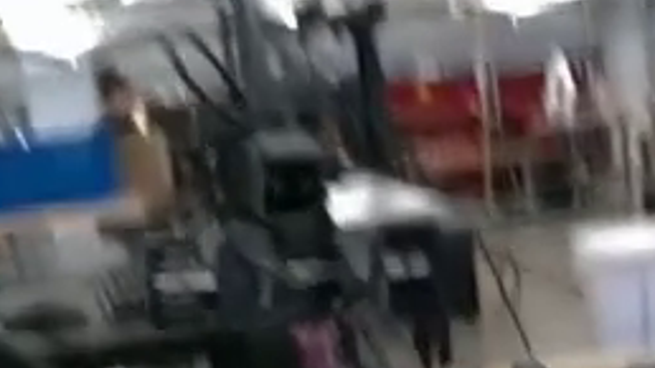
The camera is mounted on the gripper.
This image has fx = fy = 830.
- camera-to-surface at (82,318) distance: 1.13 metres
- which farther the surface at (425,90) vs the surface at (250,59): the surface at (425,90)
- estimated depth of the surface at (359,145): 1.61 metres
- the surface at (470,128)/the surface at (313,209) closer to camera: the surface at (313,209)
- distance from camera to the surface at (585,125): 4.57 metres
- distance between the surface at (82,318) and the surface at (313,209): 0.67 metres
